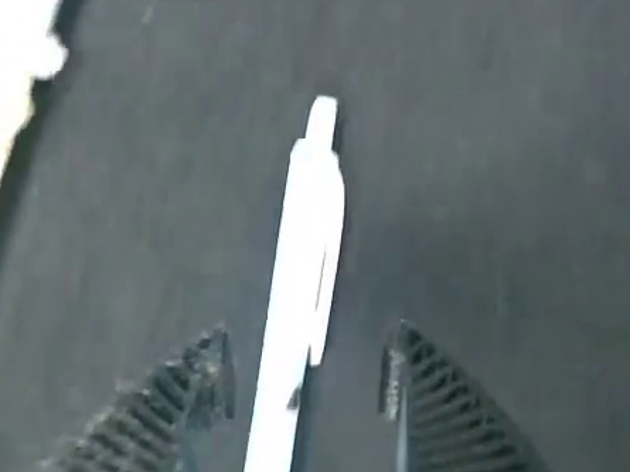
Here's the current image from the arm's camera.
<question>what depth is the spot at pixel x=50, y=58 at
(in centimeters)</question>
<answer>14.2 cm.</answer>
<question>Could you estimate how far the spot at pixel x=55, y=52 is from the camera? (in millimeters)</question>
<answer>142 mm.</answer>
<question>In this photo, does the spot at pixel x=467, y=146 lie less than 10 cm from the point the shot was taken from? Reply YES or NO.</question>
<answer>NO.</answer>
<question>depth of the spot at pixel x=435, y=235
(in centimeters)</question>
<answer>15.9 cm.</answer>
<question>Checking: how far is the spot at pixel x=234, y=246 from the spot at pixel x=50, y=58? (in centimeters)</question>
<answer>5.9 cm.</answer>
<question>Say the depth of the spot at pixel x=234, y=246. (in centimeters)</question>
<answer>15.5 cm.</answer>
